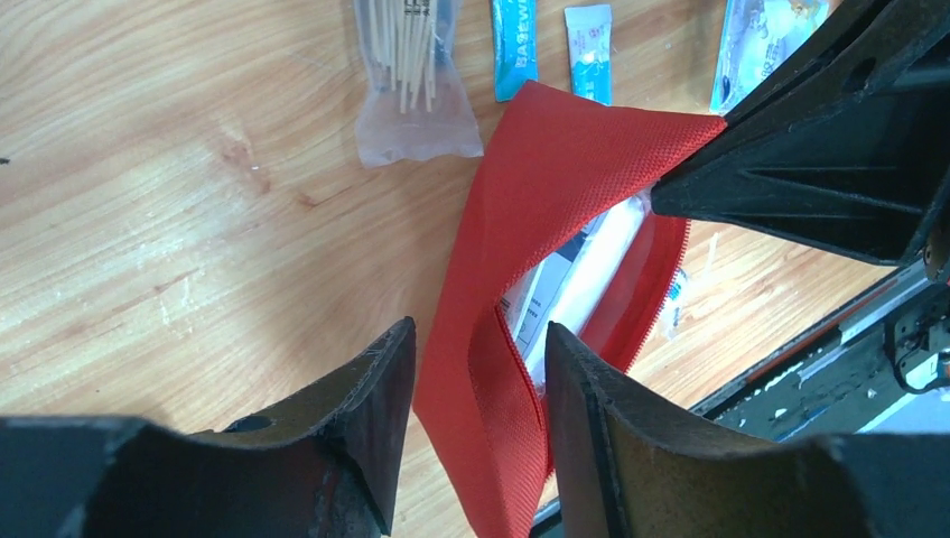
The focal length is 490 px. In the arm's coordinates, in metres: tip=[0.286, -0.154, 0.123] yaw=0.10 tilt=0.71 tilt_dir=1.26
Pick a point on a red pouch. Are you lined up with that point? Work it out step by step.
Red pouch: at (578, 154)
Spot straight below the gripper: (479, 330)
Offset right in the picture ≈ 0.035 m
Offset up in the picture ≈ 0.053 m
Picture right, in the arm's axes = (cos(yaw), sin(yaw)) = (cos(0.10), sin(0.10)) = (0.995, 0.100)
Picture up, in the arm's axes = (-sin(yaw), cos(yaw)) = (-0.100, 0.995)
Move = offset right · picture right + offset up · picture up = 0.035 · (0.995, 0.100) + 0.053 · (-0.100, 0.995) = (0.030, 0.056) m
Target = tip + move = (0.286, -0.154) + (0.030, 0.056) = (0.316, -0.098) m
Distance to move = √(0.030² + 0.056²) = 0.064 m
Lined up (within 0.02 m)? 0.064 ≥ 0.02, so no
